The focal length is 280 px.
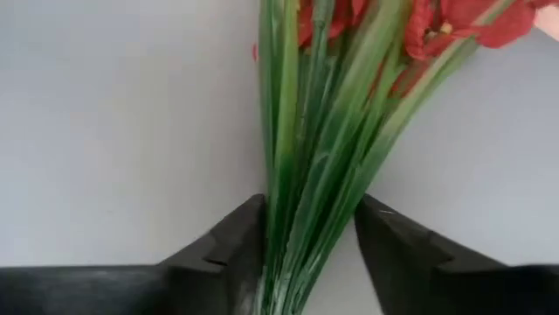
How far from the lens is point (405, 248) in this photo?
0.07 m

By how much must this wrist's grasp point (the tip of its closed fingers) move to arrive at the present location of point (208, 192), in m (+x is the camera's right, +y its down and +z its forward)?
(-0.039, -0.006, 0.000)

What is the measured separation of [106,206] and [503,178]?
0.16m

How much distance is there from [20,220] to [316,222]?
11.1 cm

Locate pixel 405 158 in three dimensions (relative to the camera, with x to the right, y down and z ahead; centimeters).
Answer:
(4.9, 0.0, 11.3)

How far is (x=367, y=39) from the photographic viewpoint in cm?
8.3

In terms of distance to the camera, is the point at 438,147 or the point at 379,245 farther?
the point at 438,147

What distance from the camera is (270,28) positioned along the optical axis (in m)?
0.09

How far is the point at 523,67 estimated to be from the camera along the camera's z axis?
0.11m

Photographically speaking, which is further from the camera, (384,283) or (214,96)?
(214,96)

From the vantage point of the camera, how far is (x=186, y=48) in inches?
4.21

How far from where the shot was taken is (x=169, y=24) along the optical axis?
10.6 cm

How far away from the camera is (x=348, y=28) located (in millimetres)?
87

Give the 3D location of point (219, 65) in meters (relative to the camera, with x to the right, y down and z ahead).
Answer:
(-0.024, -0.036, 0.108)

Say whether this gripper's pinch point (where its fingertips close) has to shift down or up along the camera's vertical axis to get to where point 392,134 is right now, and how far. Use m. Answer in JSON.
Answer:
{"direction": "up", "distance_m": 0.026}

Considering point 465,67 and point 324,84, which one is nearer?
point 324,84

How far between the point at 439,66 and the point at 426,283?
0.07 m

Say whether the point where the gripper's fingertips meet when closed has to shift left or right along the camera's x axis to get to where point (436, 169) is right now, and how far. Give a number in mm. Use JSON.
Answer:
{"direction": "right", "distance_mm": 51}

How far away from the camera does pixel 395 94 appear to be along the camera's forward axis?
0.298 feet

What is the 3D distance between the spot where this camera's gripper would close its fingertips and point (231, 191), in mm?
31

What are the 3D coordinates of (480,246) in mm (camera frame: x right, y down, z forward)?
(82, 36, 116)

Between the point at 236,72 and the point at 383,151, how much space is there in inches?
2.41

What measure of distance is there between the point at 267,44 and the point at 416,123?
0.217 feet

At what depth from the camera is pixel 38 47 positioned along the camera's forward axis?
0.342ft

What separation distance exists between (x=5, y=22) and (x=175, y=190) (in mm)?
87
